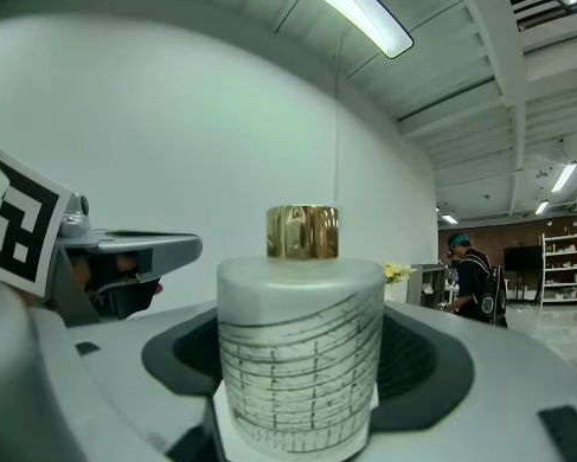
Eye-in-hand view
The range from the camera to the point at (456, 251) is 1.39 meters.
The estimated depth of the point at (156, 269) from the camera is 0.14 meters.
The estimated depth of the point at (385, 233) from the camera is 1.26 meters.
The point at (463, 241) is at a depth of 1.34 meters.
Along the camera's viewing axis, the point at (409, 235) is 1.48 meters out.
